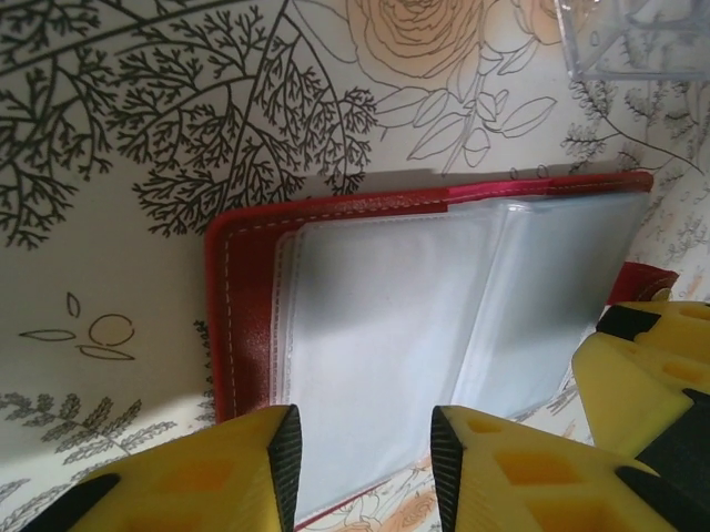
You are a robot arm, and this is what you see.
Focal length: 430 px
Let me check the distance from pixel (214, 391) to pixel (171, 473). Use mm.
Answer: 30 millimeters or so.
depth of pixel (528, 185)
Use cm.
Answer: Around 12.3 centimeters.
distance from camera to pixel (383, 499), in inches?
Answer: Pixel (383, 499) sits about 6.7 inches away.
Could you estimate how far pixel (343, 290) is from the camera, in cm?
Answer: Close to 10.0 centimeters.
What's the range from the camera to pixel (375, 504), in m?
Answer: Its depth is about 0.167 meters.
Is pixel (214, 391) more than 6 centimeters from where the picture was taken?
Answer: yes
